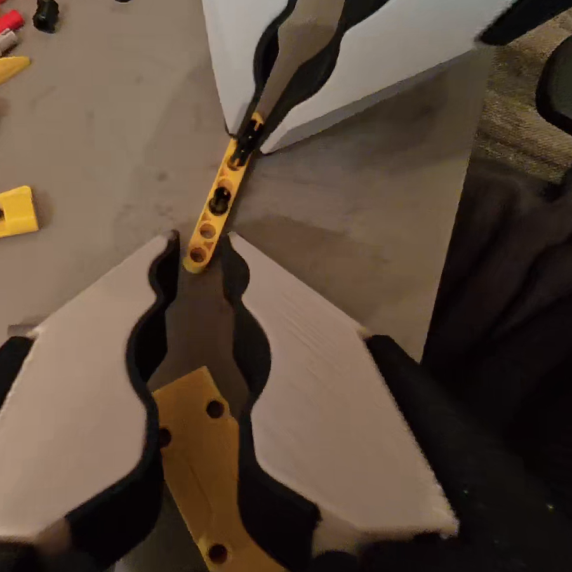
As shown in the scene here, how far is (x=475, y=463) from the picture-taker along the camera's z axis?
0.077 m

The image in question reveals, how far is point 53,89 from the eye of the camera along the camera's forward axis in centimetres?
15.4

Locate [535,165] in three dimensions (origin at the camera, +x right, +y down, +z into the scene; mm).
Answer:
(513, -261, 1206)

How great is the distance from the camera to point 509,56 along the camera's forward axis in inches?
49.64

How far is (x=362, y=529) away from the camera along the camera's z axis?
0.066 metres

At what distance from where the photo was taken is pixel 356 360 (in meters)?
0.093

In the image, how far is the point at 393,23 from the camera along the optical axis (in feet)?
0.347

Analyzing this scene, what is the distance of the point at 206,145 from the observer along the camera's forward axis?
0.544 feet

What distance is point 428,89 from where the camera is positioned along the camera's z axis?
0.198 meters

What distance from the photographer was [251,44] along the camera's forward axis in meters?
0.115
